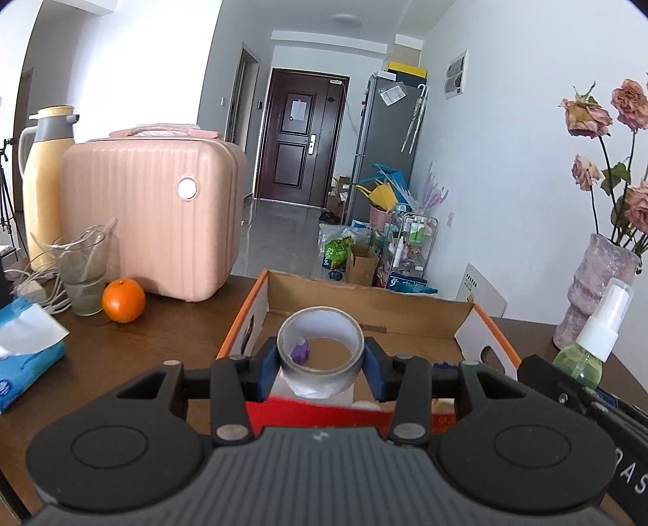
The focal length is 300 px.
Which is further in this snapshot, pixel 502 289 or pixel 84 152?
pixel 502 289

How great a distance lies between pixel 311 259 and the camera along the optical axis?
276.2cm

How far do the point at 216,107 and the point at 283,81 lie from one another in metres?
1.903

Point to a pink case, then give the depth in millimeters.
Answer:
[153, 218], 358 millimeters

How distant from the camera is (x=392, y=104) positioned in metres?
2.507

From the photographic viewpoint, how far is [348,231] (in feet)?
8.884

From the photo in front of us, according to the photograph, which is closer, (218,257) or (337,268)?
(218,257)

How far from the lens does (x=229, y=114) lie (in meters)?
2.932

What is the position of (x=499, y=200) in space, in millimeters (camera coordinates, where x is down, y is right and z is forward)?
(-314, 806, 1189)

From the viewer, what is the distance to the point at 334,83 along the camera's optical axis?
12.812 feet

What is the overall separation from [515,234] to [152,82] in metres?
2.947

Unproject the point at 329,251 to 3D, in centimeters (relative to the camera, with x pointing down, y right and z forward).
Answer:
(-14.6, 5.6, 248.9)

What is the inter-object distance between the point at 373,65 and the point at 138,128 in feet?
14.653

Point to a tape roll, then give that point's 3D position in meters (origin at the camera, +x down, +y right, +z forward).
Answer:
(320, 347), at (0.102, -0.003, 0.388)

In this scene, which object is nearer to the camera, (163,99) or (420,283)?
(420,283)

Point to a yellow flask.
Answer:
[47,178]

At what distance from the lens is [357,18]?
2.642 meters

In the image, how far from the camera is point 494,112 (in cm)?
122.4

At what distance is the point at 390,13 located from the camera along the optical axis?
2.324 m

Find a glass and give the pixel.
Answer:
[83, 273]

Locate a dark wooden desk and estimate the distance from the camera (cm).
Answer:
[174,336], 35.1 cm

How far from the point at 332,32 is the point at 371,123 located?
199.8 cm

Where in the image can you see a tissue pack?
(24, 356)
